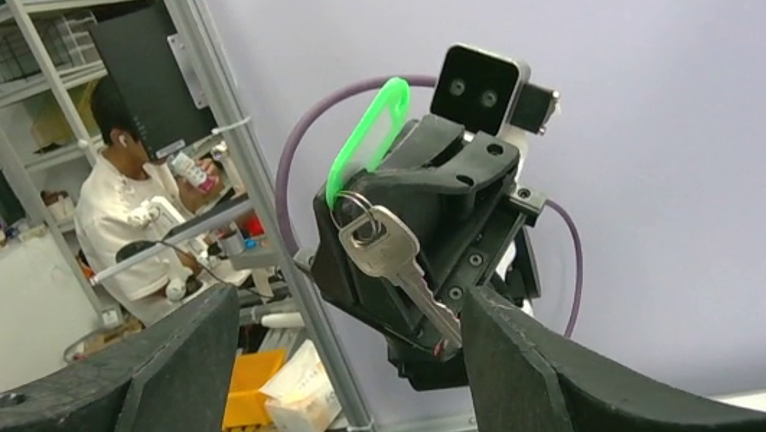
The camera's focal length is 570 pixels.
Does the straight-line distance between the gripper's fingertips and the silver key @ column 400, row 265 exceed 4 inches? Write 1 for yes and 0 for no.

0

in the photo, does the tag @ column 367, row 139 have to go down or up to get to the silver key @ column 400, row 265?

down

